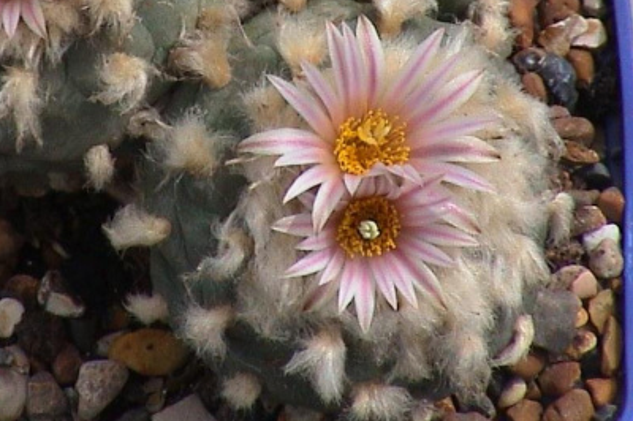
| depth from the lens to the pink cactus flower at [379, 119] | 223 mm |
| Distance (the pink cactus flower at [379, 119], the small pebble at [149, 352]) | 66 mm |
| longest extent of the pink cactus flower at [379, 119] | 30 mm |
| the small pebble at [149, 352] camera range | 269 mm |
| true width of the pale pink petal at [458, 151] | 3 mm |
